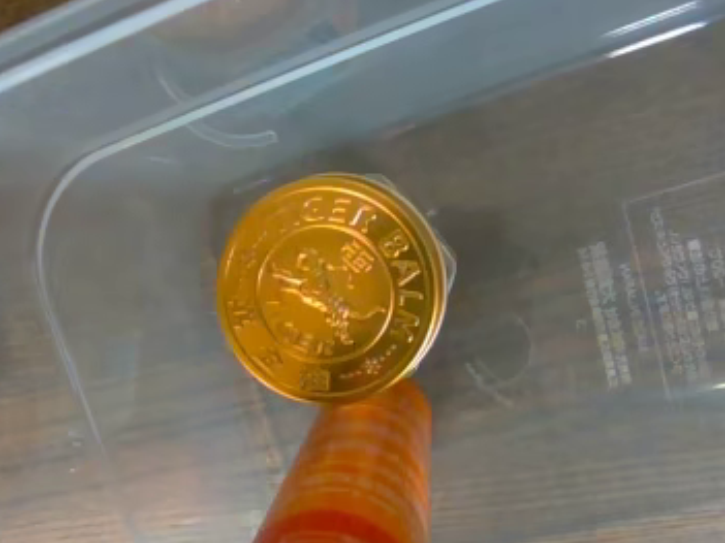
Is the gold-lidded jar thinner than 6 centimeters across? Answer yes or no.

yes

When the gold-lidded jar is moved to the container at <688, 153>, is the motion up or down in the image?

up

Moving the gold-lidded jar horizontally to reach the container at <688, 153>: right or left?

right

